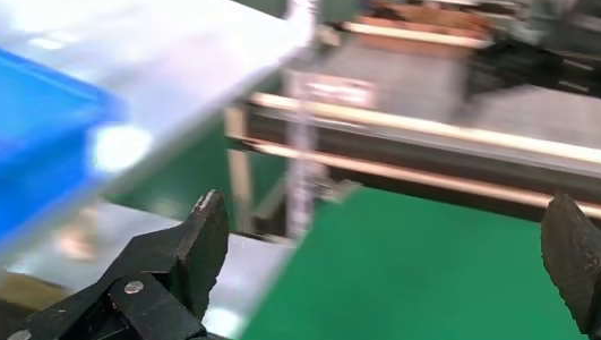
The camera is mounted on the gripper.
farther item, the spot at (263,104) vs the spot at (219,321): spot at (263,104)
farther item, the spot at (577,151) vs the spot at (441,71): spot at (441,71)
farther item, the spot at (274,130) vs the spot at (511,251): spot at (274,130)
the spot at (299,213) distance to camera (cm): 83
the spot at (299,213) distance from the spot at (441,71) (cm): 73
